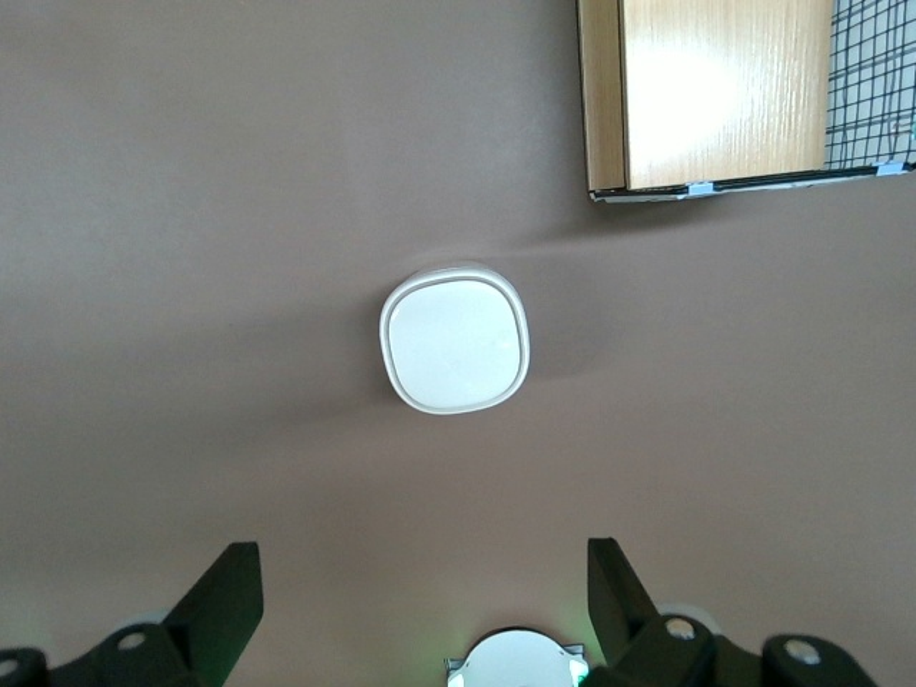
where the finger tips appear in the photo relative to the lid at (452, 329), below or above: below
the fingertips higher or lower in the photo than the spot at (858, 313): lower
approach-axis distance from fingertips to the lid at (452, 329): 0.350 m
